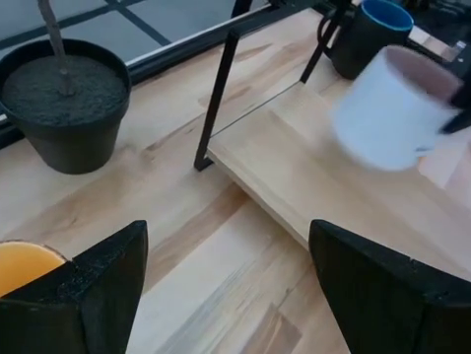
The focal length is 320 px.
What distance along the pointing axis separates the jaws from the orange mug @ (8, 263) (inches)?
3.3 inches
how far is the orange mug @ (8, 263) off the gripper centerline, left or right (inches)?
left: 5.5 inches
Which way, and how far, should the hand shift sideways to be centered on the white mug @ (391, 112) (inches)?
right: 6.1 inches
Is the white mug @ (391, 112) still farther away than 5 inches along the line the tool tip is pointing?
yes
